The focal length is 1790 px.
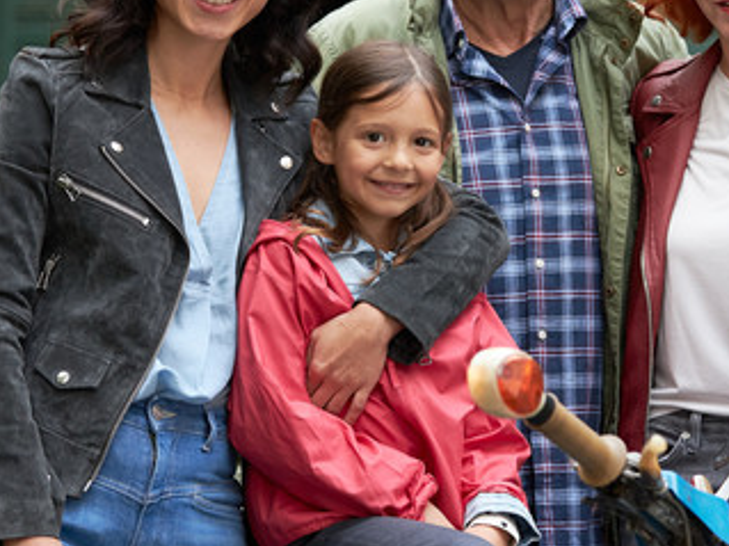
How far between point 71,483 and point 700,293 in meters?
0.98

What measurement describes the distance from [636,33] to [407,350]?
0.90 metres

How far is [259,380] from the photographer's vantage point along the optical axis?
7.76 feet

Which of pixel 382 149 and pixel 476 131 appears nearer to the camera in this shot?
pixel 382 149

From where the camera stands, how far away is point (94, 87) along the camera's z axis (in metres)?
2.43

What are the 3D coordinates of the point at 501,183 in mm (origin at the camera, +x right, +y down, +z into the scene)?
(225, -146, 2922)

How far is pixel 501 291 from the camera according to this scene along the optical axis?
2.92 m

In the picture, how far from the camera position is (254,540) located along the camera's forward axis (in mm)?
2474

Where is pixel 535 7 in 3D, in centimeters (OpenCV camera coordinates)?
(29, -46, 305)

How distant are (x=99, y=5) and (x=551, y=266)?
2.85 feet

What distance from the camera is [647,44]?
10.4 ft

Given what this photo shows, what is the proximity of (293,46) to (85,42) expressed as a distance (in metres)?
0.34

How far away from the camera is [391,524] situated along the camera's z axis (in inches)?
91.7

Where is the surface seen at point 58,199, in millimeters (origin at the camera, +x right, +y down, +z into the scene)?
(-402, -97, 2374)

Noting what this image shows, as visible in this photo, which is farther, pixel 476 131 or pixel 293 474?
pixel 476 131

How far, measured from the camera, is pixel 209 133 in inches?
100

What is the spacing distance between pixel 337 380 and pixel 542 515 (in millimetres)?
655

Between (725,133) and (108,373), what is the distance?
106cm

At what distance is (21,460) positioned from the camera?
2.26m

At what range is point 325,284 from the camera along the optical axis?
2445mm
